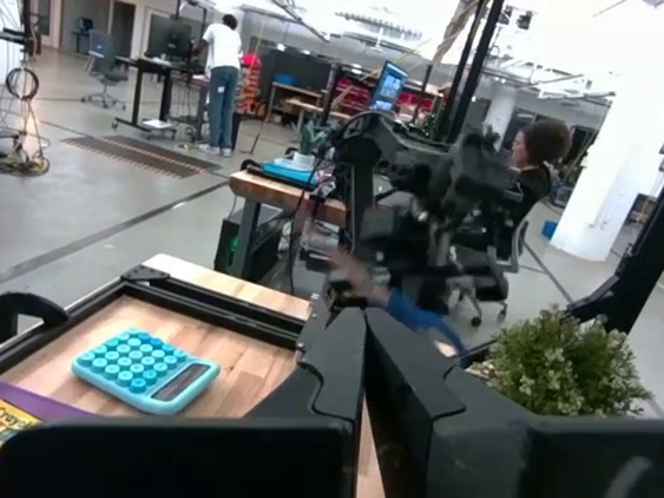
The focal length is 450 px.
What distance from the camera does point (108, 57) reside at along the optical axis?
550.5 cm

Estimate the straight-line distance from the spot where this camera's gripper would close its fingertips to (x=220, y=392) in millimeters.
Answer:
538

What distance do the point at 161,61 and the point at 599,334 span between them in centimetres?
568.1

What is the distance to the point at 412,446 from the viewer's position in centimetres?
6.6

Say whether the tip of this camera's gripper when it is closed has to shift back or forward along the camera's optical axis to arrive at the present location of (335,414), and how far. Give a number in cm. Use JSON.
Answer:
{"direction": "back", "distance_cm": 5.1}

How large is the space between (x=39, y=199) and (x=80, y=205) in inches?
11.06

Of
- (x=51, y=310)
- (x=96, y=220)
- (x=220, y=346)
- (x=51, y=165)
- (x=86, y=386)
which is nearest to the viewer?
(x=86, y=386)

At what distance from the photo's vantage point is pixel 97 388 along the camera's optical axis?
0.538 metres

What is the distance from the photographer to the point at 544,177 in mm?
2886

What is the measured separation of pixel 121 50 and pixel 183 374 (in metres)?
6.036

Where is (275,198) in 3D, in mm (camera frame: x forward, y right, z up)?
(1786, -223, 200)

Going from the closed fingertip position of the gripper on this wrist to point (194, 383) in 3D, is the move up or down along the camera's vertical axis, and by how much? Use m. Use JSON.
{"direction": "down", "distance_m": 0.148}

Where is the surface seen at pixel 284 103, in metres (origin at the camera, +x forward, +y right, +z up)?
(5.269, -0.561, 1.714)

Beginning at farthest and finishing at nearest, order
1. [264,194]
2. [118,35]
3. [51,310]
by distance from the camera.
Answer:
1. [118,35]
2. [264,194]
3. [51,310]

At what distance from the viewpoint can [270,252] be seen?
253.1 cm

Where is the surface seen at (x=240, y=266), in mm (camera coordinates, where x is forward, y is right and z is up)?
(2071, -425, -81)

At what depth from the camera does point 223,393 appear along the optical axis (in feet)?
1.945

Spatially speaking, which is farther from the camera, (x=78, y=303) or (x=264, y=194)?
(x=264, y=194)

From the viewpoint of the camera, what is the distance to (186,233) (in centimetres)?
347.5

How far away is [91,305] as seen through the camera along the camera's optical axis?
67.6cm

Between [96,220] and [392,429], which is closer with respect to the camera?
[392,429]

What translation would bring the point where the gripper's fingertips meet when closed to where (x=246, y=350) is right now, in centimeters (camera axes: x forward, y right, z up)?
(58.6, -14.2, -13.9)

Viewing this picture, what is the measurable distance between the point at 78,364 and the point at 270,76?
5174mm

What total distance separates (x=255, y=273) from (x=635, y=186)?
438.8cm

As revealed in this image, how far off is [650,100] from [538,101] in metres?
1.047

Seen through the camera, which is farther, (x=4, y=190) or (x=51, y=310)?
(x=4, y=190)

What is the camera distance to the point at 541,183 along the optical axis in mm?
2854
